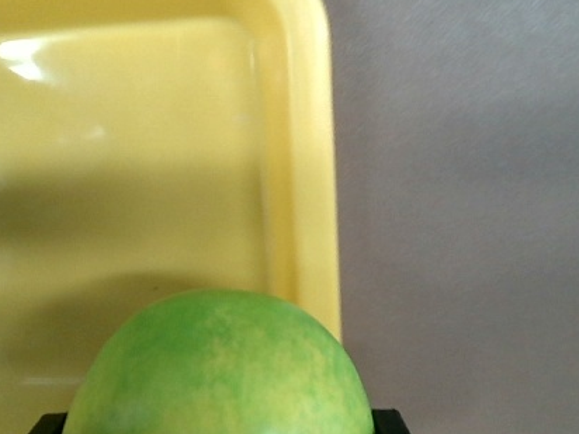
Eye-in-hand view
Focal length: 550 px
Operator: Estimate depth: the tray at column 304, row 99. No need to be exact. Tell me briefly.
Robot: Its depth is about 169 millimetres.
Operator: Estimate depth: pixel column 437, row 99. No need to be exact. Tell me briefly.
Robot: Its depth is about 204 millimetres.
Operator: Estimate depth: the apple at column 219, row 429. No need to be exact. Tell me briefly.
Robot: Its depth is about 110 millimetres.
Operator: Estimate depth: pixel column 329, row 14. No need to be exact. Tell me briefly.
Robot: Its depth is about 196 millimetres.
